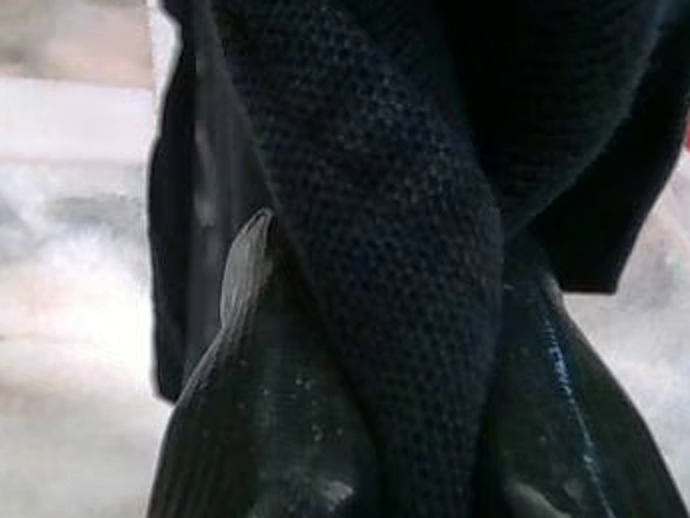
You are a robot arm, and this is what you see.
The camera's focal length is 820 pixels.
- How far into the scene is the surface at (285, 283), counting from the camera?
(A) 0.07 m (B) 0.12 m (C) 0.23 m (D) 0.04 m
- A
- How far into the scene is the surface at (305, 333), counting from the camera?
(A) 0.06 m (B) 0.04 m (C) 0.03 m (D) 0.02 m
- A
- How far into the scene is the surface at (27, 79), counting from the camera?
(A) 2.07 m (B) 0.97 m (C) 0.45 m
- B
- How far into the scene is the surface at (515, 211), counting from the camera?
(A) 0.12 m (B) 0.07 m
- B
- How far into the scene is the surface at (549, 113), counting from the camera?
(A) 0.11 m (B) 0.04 m (C) 0.06 m (D) 0.19 m
- C
